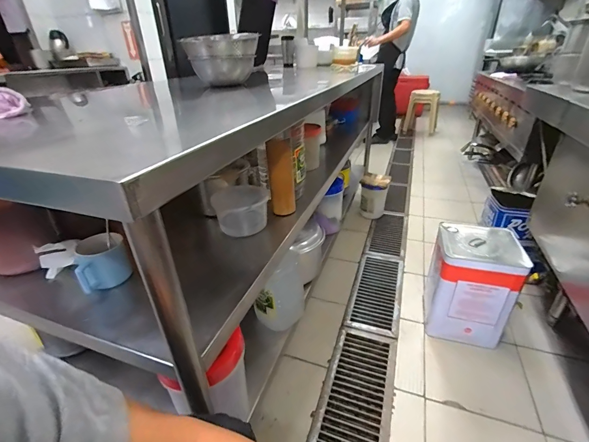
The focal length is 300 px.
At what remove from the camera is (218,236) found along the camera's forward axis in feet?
3.008

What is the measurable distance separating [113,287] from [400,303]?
1.070m

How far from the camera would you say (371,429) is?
2.799ft

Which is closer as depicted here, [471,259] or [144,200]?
[144,200]

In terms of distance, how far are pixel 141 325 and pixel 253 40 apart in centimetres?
77.3

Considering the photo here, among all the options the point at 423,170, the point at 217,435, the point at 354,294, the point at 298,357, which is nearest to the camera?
the point at 217,435

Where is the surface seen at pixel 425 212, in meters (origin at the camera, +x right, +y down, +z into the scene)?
(0.857, -0.055, 1.963)

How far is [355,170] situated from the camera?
2016mm

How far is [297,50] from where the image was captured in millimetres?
1686

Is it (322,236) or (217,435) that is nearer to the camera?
(217,435)

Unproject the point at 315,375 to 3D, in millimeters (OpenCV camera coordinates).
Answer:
(70, 508, 992)

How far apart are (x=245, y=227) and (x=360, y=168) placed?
1.468 m

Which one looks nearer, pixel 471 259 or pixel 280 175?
pixel 280 175

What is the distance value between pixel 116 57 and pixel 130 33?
211 millimetres

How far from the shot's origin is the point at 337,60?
5.587 ft

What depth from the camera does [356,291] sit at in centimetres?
134.6

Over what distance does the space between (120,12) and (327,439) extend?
9.437ft

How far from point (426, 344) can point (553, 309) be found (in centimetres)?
49.6

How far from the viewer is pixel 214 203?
79.3 centimetres

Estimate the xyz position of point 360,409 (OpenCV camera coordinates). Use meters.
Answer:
(0.199, 0.567, 0.903)

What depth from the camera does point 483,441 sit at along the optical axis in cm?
79.2

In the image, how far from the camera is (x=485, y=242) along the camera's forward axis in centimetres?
102.2

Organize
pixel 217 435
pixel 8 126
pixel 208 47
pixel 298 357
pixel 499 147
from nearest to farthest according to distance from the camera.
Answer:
pixel 217 435
pixel 8 126
pixel 208 47
pixel 298 357
pixel 499 147
